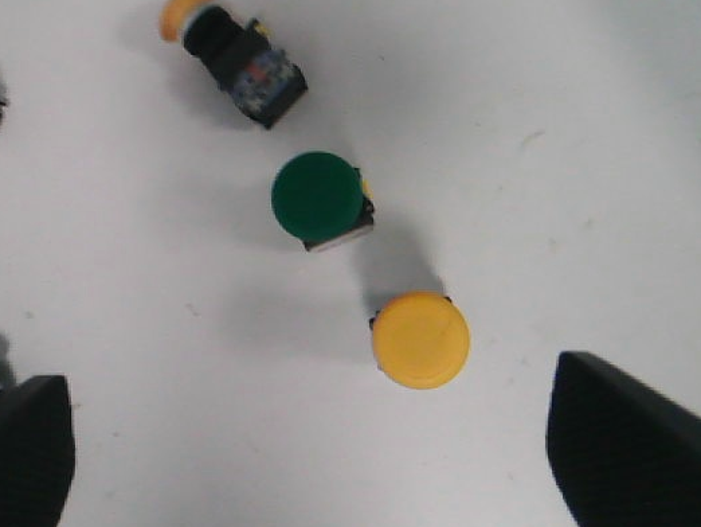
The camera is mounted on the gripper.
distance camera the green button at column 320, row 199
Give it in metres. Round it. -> ~0.28 m
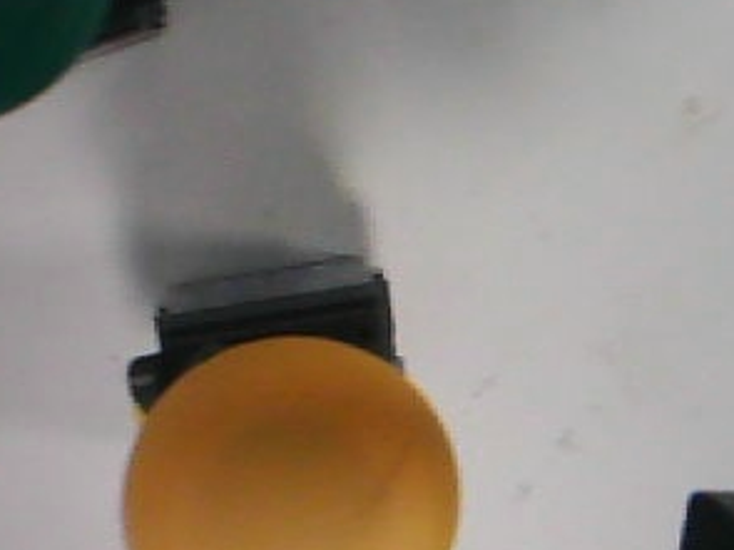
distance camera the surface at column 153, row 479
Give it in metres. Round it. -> ~0.14 m
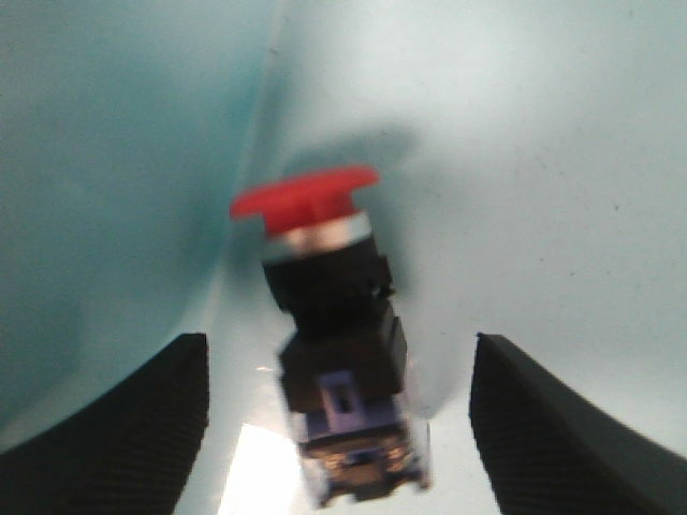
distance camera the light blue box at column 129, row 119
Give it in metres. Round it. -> ~0.12 m
